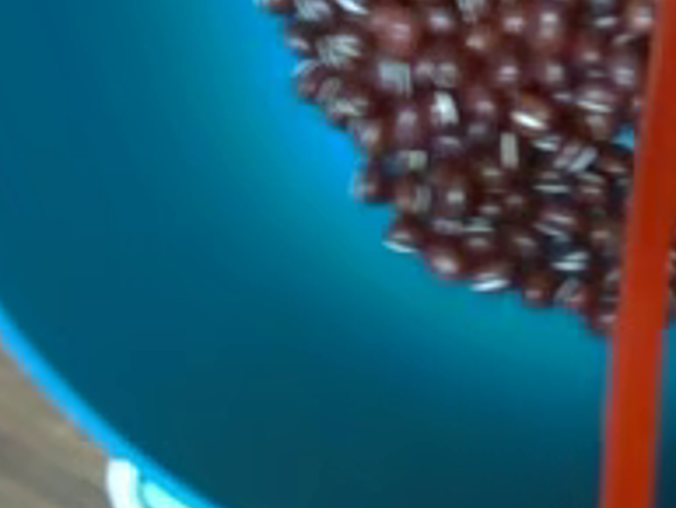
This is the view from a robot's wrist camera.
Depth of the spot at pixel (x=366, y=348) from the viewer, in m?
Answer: It's 0.162 meters away.
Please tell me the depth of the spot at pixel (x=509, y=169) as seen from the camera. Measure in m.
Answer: Roughly 0.168 meters.
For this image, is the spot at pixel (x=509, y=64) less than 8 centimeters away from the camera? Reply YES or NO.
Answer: NO.
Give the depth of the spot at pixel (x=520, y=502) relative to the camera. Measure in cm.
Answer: It's roughly 13.5 centimeters from the lens.
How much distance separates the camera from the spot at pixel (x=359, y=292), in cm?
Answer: The depth is 17.0 centimeters.
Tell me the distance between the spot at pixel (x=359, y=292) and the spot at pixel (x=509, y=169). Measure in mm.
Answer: The distance is about 28 millimeters.
